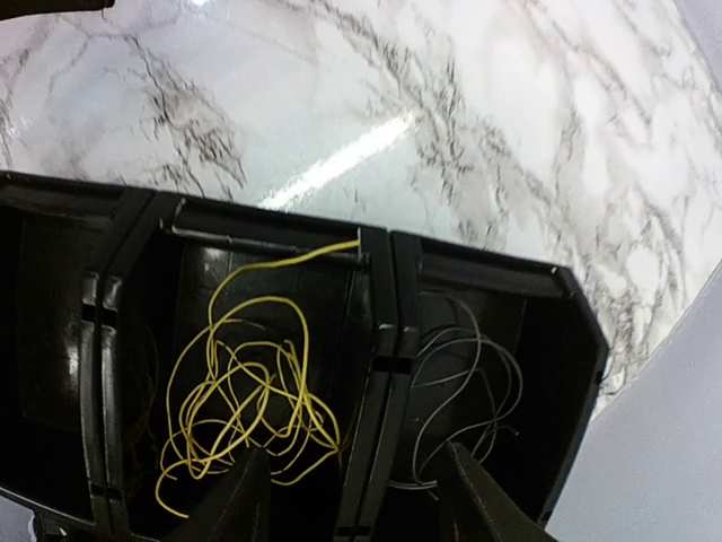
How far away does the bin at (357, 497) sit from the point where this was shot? 15 centimetres
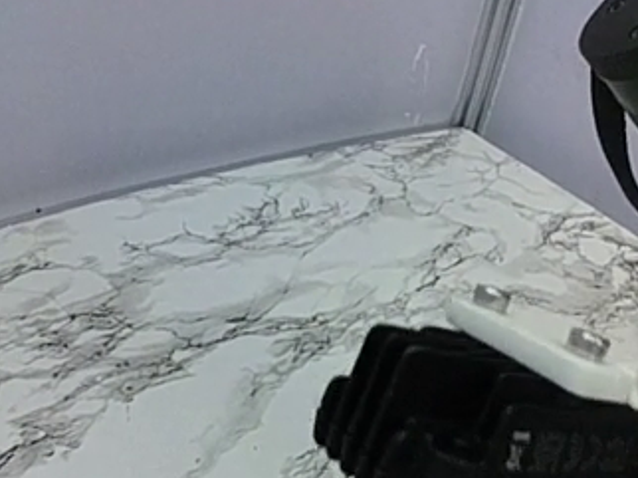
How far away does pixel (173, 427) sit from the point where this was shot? 37 centimetres
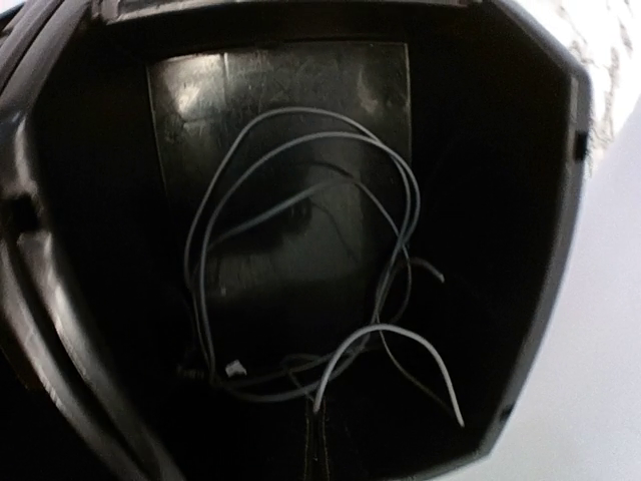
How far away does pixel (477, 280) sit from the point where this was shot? 10 centimetres
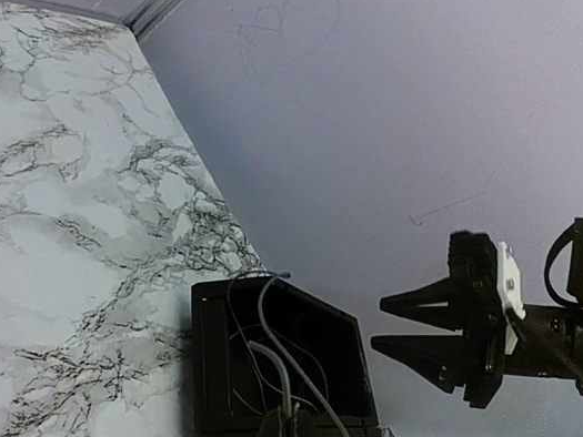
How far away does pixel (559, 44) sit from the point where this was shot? 32 centimetres
